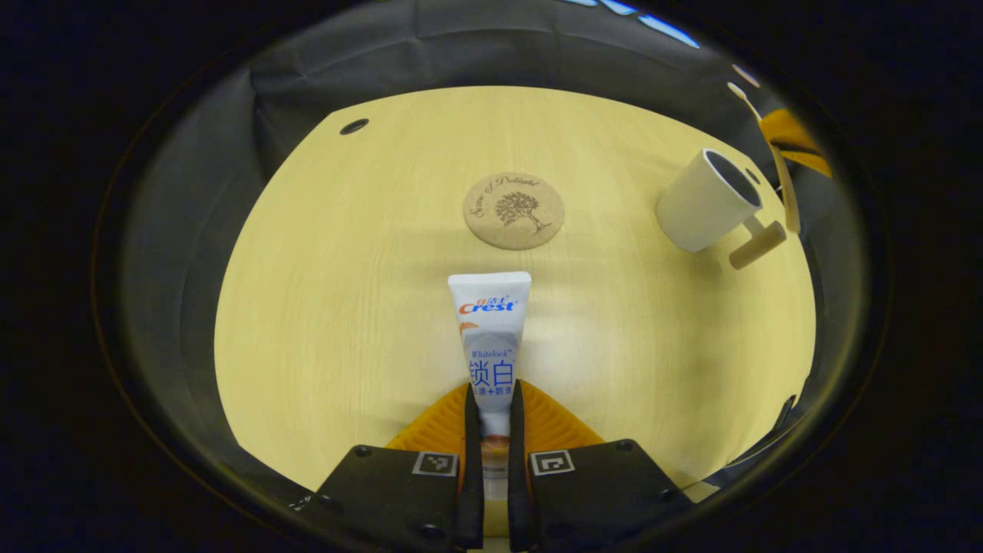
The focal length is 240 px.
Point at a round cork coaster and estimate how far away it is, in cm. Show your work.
Position in the image: (513, 204)
Endpoints: (463, 211), (564, 211)
Size in the image = 564 - 463 = 101 px
Physical size ~ 9.8 cm
Depth = focal length * physical size / size in the image = 240 * 9.8 / 101 = 23.3 cm
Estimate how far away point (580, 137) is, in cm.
28.0
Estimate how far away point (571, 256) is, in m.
0.207
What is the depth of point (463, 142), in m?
0.268
